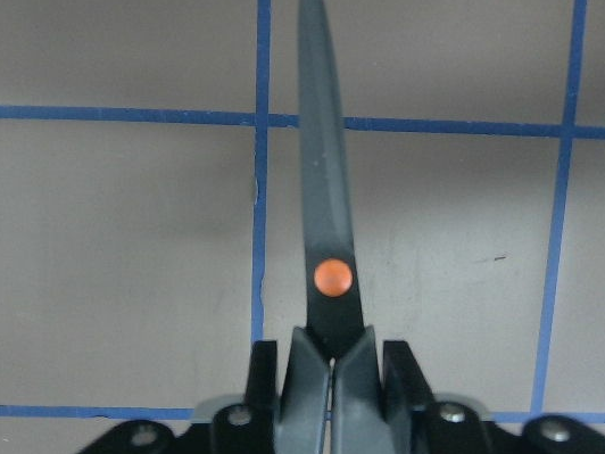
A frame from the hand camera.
**Guess how far pixel (234, 158) is from the lens. Round it. Write numbers in words.**
forty-one centimetres

**how far is it pixel (548, 266) to pixel (234, 158)
Round it. Write numbers in words.**
twenty-seven centimetres

**What's the camera's distance to pixel (342, 245)? Round it. Write numbers in words.**
fifteen centimetres

